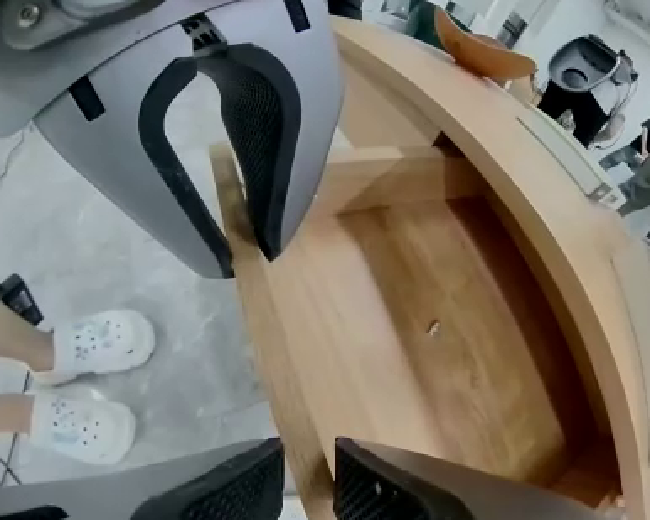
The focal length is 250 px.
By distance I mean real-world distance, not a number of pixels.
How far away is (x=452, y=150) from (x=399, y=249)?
0.119 m

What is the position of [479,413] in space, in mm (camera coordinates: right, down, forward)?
(127, 116, 164)

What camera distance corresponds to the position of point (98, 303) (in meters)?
0.437

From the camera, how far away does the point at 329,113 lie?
0.099 m

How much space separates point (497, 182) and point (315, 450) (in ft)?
0.678

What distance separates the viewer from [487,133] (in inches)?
7.94

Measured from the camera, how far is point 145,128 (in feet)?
0.224

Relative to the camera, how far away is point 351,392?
163 mm

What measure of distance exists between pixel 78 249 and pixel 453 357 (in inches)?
31.41

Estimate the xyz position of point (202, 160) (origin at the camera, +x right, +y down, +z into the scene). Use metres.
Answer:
(-0.362, -0.315, 0.729)

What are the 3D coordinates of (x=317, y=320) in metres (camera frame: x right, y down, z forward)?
(-0.005, 0.046, 0.188)

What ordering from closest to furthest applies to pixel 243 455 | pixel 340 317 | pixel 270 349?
pixel 243 455 < pixel 270 349 < pixel 340 317

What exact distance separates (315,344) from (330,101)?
5.84 inches

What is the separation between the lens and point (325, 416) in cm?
15.1

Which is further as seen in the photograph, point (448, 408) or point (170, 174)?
point (448, 408)

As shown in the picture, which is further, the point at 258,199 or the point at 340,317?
the point at 340,317

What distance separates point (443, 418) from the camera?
0.160 meters

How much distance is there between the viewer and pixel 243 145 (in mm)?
120

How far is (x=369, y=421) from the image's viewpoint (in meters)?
0.153

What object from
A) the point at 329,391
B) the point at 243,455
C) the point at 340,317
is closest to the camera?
the point at 243,455

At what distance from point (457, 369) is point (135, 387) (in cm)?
53.1

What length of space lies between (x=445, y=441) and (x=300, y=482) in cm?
12.7

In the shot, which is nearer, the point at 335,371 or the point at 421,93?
the point at 335,371
